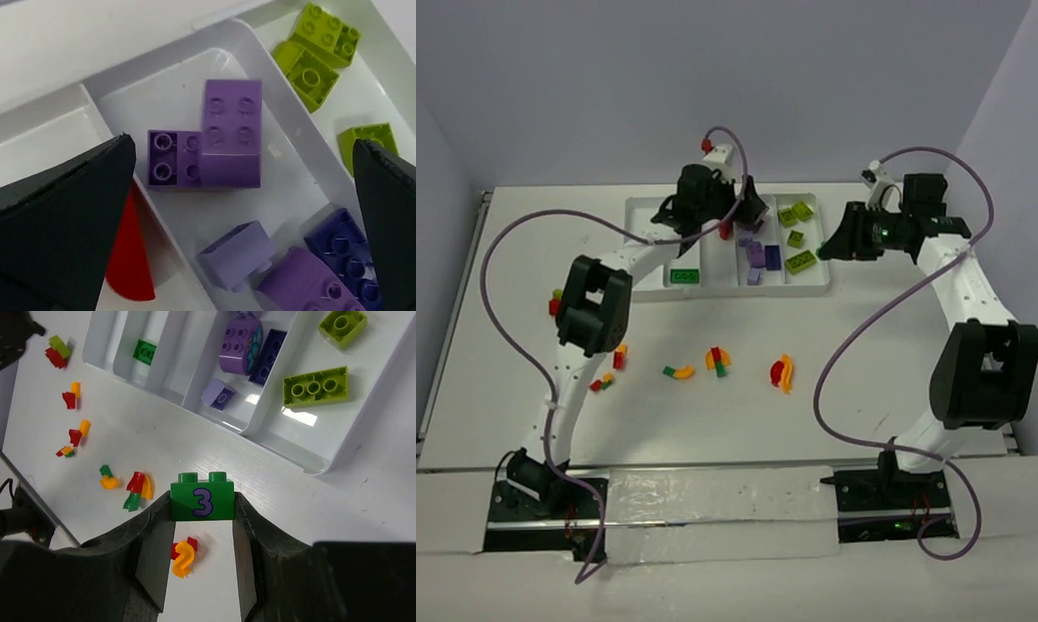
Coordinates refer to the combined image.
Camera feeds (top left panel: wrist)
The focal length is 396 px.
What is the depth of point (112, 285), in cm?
17.2
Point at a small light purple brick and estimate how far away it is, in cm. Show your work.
Location: (237, 254)
Edges: (207, 279), (268, 237)
Apparent size = √((268 - 207)² + (279 - 237)²) = 74 px
True size ≈ 3.7 cm
Depth = focal length · true size / apparent size = 396 · 3.7 / 74 = 19.8 cm
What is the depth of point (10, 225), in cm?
7.4
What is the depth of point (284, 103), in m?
0.249
